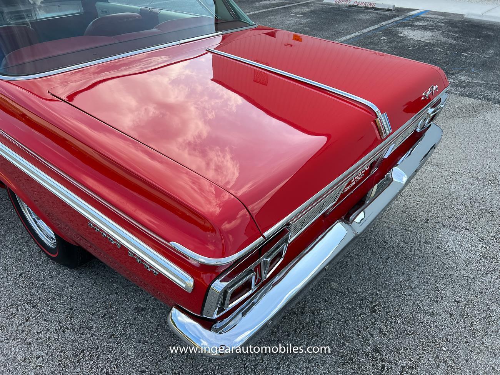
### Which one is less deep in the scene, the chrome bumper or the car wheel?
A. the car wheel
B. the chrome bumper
B

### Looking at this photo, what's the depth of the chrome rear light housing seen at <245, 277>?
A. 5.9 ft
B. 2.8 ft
A

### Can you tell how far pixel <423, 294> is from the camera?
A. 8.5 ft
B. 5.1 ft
A

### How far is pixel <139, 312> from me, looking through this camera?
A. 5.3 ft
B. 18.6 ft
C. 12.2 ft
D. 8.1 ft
D

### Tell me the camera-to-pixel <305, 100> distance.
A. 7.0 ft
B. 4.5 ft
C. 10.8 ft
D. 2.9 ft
A

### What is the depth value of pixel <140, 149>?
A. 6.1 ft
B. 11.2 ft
A

